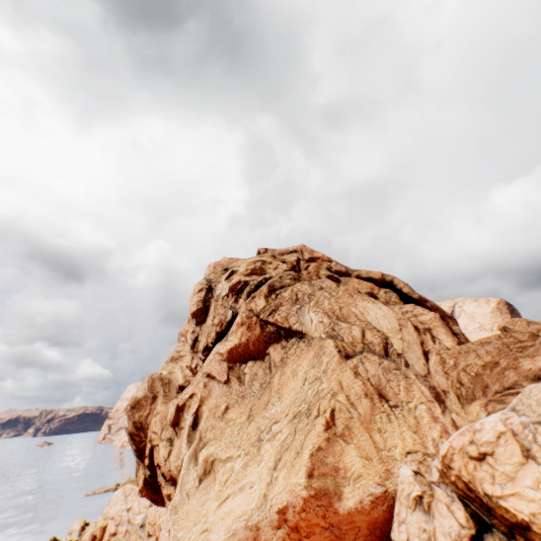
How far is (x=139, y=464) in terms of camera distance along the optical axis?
131 ft

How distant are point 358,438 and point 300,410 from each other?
3.57 m

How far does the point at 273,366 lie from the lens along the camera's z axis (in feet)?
79.2

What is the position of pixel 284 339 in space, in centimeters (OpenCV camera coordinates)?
(107, 568, 2550)

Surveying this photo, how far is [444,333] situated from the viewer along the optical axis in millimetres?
28812

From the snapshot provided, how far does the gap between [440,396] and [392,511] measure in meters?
8.72

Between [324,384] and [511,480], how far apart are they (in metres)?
9.56

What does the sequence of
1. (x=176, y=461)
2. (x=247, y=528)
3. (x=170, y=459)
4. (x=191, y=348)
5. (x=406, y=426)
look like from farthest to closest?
(x=191, y=348)
(x=170, y=459)
(x=176, y=461)
(x=406, y=426)
(x=247, y=528)

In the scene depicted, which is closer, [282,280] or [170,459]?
[170,459]

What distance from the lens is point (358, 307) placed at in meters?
27.2

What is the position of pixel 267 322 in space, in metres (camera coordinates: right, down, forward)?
(-0.35, 4.38, 25.67)

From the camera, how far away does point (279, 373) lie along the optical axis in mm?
23335

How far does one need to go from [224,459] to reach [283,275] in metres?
15.9

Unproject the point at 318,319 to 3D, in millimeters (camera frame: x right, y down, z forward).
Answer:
(3753, 4100, 25585)

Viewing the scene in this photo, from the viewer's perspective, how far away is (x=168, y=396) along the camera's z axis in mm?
36131

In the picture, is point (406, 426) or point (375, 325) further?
point (375, 325)

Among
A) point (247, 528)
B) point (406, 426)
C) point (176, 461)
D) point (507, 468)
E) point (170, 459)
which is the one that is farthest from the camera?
point (170, 459)

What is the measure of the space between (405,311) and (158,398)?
28846 millimetres

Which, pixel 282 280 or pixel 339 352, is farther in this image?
pixel 282 280

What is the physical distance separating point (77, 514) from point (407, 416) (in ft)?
266

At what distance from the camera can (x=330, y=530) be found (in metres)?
15.5

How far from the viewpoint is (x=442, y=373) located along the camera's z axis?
24.1 meters

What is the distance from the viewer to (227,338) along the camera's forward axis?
25.6m
